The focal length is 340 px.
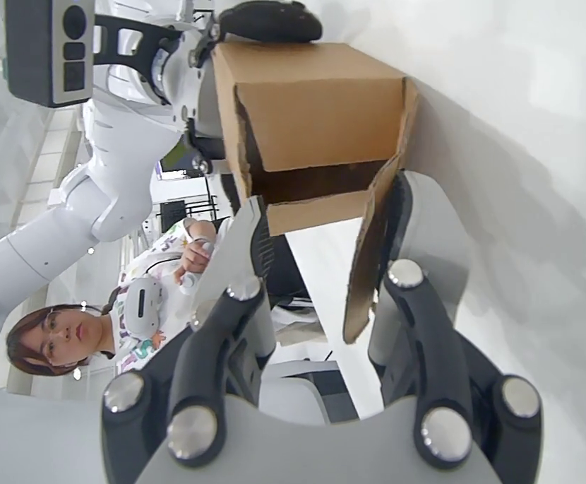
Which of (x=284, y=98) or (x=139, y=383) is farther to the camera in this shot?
(x=284, y=98)

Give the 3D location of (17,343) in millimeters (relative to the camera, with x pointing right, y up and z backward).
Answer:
(-642, -234, -865)

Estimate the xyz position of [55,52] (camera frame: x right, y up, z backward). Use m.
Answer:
(-0.135, 0.106, -0.186)

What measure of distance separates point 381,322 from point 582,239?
64 mm

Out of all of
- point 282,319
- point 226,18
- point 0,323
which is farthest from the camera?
point 282,319

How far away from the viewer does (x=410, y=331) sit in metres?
0.08

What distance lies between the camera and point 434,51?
0.400 feet

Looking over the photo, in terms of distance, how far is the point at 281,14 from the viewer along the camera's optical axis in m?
0.17

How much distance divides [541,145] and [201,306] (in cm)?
10.9

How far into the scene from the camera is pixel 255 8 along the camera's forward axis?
0.16 m

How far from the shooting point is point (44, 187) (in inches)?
190.55

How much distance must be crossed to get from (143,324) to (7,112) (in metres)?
5.61

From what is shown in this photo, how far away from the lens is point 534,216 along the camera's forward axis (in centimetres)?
9.9

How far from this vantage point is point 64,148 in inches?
197.10

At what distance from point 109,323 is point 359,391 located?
84.8cm

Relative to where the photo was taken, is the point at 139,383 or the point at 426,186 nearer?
the point at 139,383

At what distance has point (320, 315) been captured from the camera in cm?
42.0

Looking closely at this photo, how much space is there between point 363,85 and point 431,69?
32 mm

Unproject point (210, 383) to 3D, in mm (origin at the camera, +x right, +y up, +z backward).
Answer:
(-16, -27, -71)

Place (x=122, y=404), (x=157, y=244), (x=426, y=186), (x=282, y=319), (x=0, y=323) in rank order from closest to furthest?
(x=122, y=404) → (x=426, y=186) → (x=0, y=323) → (x=282, y=319) → (x=157, y=244)

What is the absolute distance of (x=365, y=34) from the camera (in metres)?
0.17

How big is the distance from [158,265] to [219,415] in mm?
1002
